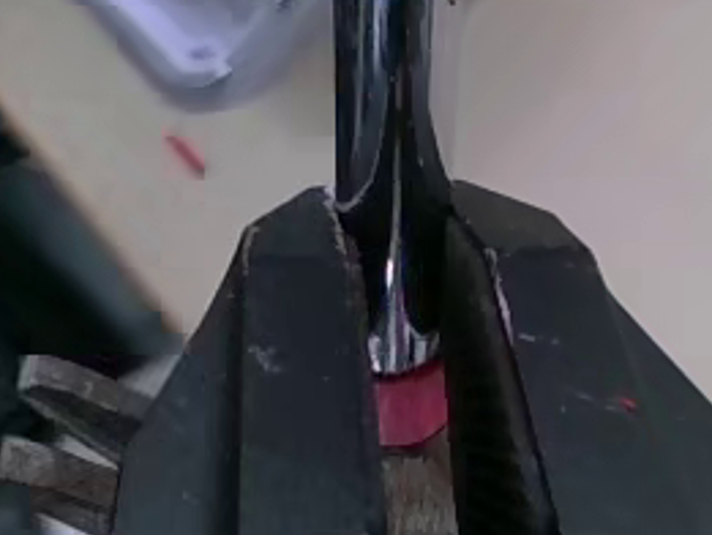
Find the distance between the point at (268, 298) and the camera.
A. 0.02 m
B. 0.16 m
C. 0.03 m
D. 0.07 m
D. 0.07 m
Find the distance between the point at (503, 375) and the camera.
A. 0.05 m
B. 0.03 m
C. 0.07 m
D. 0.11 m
C. 0.07 m
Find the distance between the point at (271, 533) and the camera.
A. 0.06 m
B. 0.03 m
A. 0.06 m
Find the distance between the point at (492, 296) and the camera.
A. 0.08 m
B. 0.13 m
A. 0.08 m
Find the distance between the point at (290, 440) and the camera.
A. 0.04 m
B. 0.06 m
B. 0.06 m
